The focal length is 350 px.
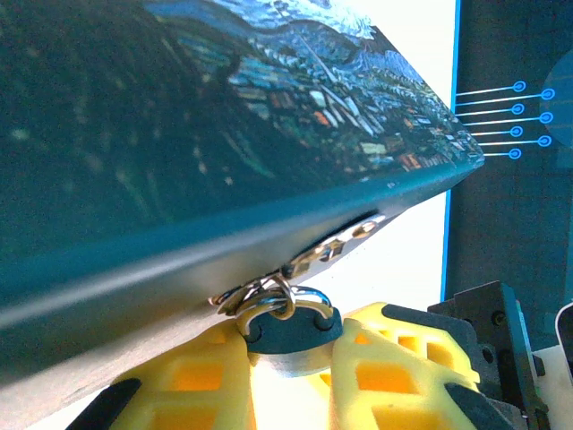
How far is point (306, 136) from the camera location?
0.210 feet

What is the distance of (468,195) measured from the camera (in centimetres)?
62.0

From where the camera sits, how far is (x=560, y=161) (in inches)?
21.21

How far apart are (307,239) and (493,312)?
4.82 inches

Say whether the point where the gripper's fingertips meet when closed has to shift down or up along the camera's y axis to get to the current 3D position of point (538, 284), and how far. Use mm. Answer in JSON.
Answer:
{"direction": "down", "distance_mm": 79}

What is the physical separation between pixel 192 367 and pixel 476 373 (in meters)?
0.11

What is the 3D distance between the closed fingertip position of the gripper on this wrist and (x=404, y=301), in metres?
0.40

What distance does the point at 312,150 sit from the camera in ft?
0.21

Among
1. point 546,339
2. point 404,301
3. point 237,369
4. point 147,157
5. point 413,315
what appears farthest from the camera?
point 546,339

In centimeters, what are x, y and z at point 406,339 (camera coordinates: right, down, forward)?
(4.3, 4.5, 12.5)

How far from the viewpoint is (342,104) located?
7.7cm

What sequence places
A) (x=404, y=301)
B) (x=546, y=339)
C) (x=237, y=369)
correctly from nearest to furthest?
(x=237, y=369), (x=404, y=301), (x=546, y=339)

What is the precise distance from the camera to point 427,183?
0.08 meters

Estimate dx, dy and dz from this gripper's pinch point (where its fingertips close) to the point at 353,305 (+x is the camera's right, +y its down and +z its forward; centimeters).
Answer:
(6.4, 5.6, 24.9)

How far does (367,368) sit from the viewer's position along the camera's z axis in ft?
0.22

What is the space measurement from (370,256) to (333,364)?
0.31m

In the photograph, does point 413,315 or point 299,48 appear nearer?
point 299,48

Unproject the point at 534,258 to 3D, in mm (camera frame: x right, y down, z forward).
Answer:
(403, 71, 561)

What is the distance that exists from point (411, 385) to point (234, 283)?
3.7cm

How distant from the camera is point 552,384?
131 millimetres

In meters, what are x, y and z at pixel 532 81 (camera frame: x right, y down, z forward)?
(0.398, -0.216, 0.558)

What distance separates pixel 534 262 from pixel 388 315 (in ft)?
1.87

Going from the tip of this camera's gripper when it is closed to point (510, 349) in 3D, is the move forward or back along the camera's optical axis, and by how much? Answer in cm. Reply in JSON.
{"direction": "forward", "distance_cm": 4.1}

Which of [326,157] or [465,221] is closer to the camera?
[326,157]

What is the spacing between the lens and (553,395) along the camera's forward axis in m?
0.13

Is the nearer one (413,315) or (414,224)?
(413,315)

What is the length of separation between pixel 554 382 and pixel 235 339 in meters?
0.13
